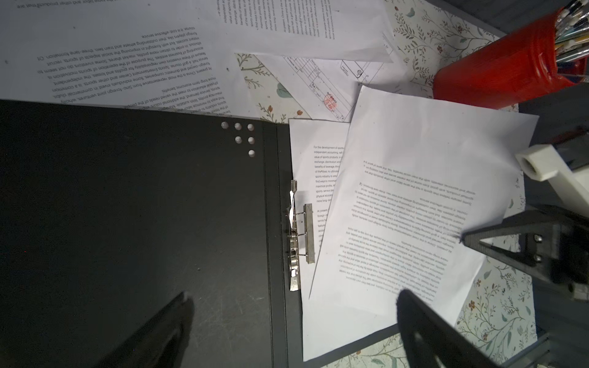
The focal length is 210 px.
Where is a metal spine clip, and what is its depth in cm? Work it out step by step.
Position in the image: (307, 213)
Opposite edges: (288, 235), (313, 234)
Apparent span = √((313 − 288)² + (235 − 234)²) = 25 px
True span ≈ 3.1 cm
Depth = focal length × true span / apparent span = 210 × 3.1 / 25 = 26.0 cm
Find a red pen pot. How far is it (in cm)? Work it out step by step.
Position in the image: (506, 74)
Opposite edges: (493, 42), (513, 103)
Apparent span = √((513 − 493)² + (103 − 42)²) = 64 px
True span ≈ 9.5 cm
Depth = focal length × true span / apparent span = 210 × 9.5 / 64 = 31.2 cm
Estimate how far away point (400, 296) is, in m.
0.094
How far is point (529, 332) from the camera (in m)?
0.495
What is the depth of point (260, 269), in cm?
24.7
